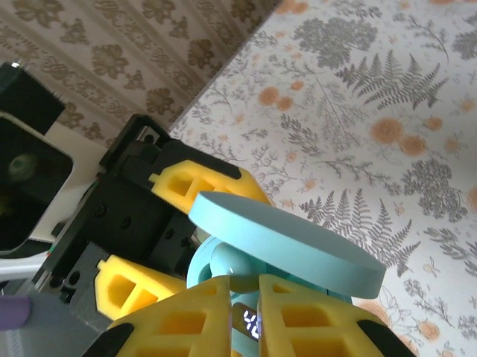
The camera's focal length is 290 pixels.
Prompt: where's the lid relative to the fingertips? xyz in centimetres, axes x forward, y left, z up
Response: (-1.3, -1.8, 1.5)

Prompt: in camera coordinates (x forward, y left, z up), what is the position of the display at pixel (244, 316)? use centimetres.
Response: (10.4, -0.1, -5.0)

